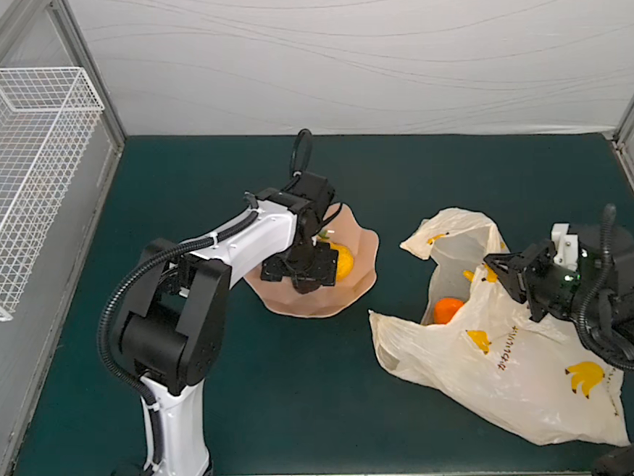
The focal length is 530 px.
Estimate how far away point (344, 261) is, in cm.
97.4
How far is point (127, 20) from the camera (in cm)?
103.5
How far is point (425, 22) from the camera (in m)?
1.040
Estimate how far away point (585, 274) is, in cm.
60.8
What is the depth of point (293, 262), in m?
0.818
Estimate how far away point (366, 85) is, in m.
1.169
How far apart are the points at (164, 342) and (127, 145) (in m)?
0.855
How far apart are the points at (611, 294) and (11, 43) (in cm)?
92.7
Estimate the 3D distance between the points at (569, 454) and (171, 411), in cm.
59.9
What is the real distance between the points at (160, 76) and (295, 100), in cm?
29.7
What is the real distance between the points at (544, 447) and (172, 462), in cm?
52.4
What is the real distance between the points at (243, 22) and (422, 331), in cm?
68.7
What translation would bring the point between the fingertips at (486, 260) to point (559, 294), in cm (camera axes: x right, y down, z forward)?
6.0, 2.4, -12.5
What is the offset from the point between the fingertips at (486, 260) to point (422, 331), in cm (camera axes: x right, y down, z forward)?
-10.2, 9.0, -5.6
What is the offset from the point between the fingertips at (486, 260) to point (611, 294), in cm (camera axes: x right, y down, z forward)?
9.0, 1.0, -19.4
